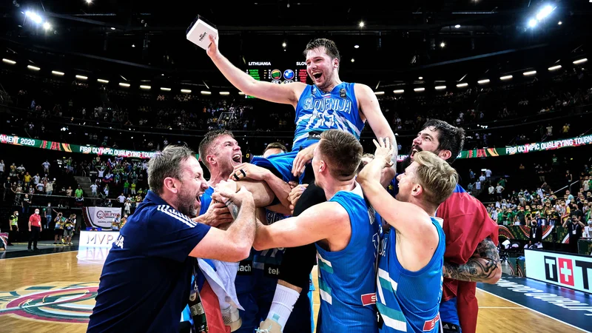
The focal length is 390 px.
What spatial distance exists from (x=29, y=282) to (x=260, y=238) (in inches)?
411

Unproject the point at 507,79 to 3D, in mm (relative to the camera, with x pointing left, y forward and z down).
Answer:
(-18383, 33656, -7566)

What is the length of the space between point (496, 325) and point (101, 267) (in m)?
12.1

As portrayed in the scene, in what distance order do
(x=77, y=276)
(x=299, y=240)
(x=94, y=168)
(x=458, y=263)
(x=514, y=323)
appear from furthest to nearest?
1. (x=94, y=168)
2. (x=77, y=276)
3. (x=514, y=323)
4. (x=458, y=263)
5. (x=299, y=240)

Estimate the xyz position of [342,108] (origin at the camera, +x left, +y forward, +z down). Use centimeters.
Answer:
(-43, 361, -54)

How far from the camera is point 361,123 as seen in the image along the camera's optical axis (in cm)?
383

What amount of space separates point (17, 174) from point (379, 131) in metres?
28.9

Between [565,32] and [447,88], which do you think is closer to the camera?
[565,32]

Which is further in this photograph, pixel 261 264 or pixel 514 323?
pixel 514 323

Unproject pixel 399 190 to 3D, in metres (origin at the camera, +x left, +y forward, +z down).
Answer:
(-0.76, 2.84, 0.18)

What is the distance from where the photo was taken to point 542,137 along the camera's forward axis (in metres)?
28.6

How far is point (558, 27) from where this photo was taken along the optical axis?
90.5ft

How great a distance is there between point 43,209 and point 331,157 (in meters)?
25.2

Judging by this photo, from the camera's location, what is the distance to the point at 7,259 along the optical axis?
14156 mm

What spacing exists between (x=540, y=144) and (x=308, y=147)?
30489 millimetres

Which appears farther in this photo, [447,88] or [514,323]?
[447,88]

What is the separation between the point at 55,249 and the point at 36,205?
17.6 feet

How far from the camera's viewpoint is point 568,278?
10688 mm

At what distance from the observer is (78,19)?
82.1 feet

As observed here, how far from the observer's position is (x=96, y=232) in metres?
20.1

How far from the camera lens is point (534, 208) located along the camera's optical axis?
58.4 ft

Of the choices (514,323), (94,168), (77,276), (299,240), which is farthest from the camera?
(94,168)

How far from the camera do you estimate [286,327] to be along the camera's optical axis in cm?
347
